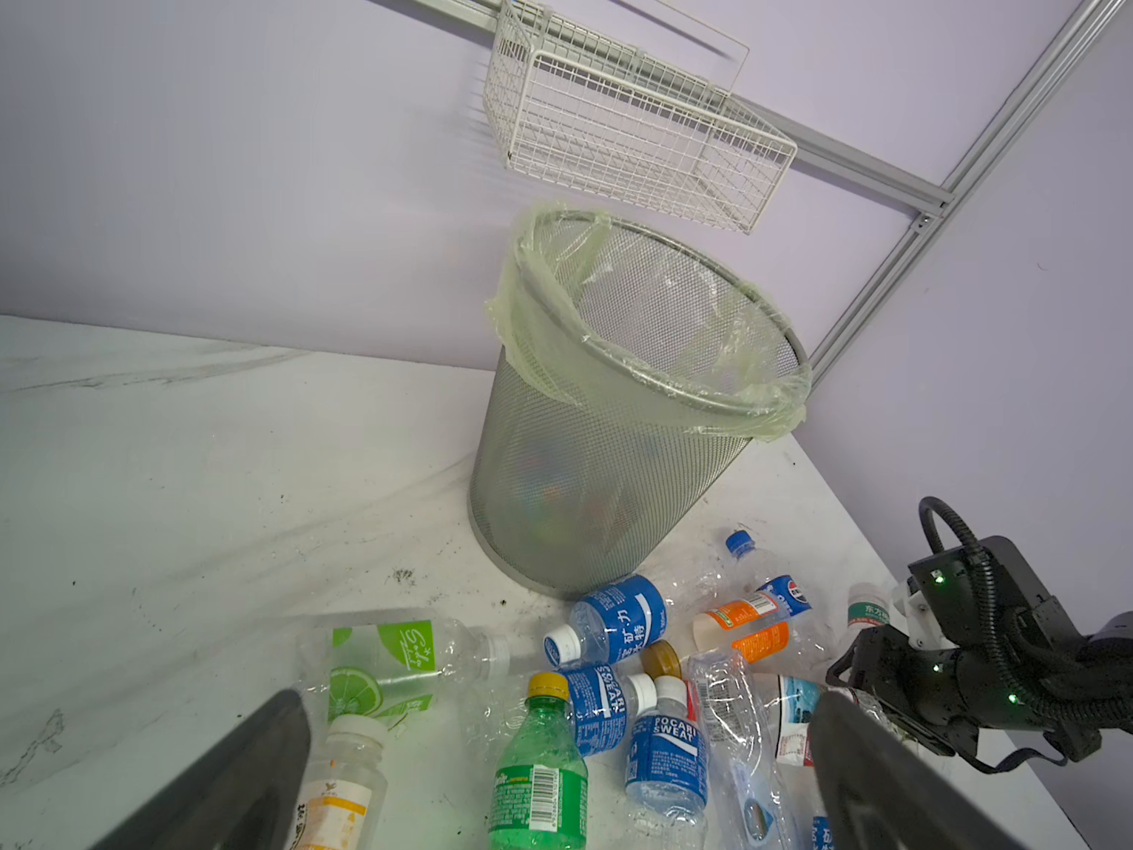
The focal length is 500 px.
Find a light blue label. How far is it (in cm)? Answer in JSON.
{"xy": [599, 700], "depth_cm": 40.1}
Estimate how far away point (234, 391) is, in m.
0.55
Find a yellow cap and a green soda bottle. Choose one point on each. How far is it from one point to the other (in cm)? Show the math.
Yellow cap: at (549, 686), depth ≈ 36.5 cm
Green soda bottle: at (540, 781), depth ≈ 30.8 cm
Gap across the image ≈ 2.9 cm
Depth gap = 36.5 − 30.8 = 5.7 cm
Distance = √(gap across the image² + depth gap²) = √(2.9² + 5.7²) = 6.4 cm
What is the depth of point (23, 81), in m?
0.42
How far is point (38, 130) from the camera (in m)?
0.45
